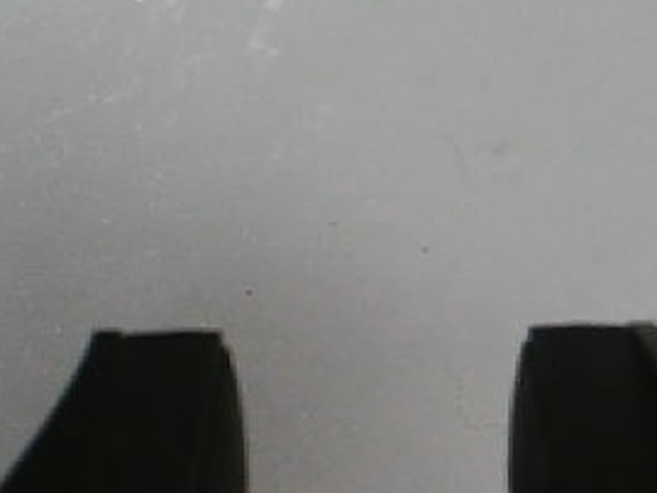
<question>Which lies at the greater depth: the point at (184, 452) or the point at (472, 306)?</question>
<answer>point at (472, 306)</answer>
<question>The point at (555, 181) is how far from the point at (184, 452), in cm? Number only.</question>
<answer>24</answer>
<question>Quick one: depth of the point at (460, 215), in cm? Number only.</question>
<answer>32</answer>
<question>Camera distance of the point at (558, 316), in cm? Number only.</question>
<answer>32</answer>
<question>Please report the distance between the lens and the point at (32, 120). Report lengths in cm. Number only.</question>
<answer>32</answer>
